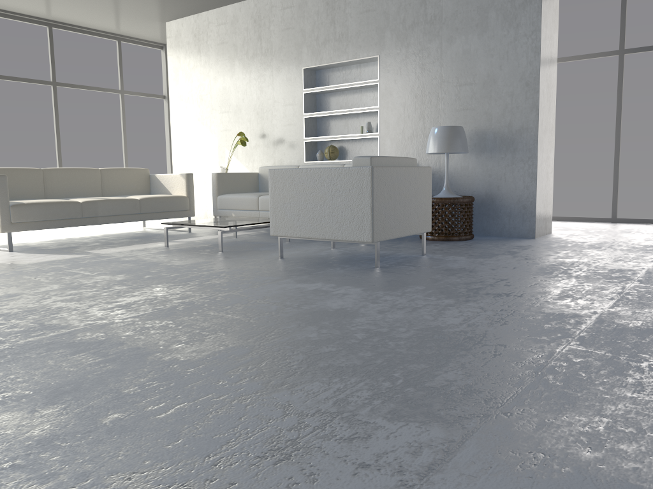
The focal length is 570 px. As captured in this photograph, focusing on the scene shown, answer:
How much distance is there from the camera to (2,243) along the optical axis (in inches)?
195

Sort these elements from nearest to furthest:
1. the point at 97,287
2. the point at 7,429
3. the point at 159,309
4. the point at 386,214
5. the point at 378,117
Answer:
the point at 7,429 → the point at 159,309 → the point at 97,287 → the point at 386,214 → the point at 378,117

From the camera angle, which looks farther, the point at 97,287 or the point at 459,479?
the point at 97,287

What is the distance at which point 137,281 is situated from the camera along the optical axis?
9.86 feet

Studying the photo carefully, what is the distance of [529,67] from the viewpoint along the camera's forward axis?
15.0ft

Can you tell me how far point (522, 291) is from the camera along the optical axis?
8.50 feet

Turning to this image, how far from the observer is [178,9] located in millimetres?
6608

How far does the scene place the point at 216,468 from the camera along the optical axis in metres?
1.06

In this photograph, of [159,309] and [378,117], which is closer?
[159,309]

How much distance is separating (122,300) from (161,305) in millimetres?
237

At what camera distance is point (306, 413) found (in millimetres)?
1302

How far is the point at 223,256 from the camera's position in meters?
3.92

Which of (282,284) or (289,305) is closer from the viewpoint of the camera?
(289,305)

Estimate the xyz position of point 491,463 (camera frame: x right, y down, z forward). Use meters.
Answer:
(0.31, 0.41, 1.07)

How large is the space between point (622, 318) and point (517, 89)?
3.00 meters

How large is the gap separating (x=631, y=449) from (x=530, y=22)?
13.7 feet

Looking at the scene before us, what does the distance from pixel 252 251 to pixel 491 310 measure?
2273 mm

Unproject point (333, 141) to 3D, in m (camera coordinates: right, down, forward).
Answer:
(0.07, -1.10, 6.05)

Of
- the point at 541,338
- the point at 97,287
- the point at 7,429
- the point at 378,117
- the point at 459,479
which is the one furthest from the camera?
the point at 378,117

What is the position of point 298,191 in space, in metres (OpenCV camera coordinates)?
(-0.17, -0.33, 3.53)

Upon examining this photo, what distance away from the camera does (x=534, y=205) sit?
4650mm

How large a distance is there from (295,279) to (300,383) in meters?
1.53

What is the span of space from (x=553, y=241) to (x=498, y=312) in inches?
99.1
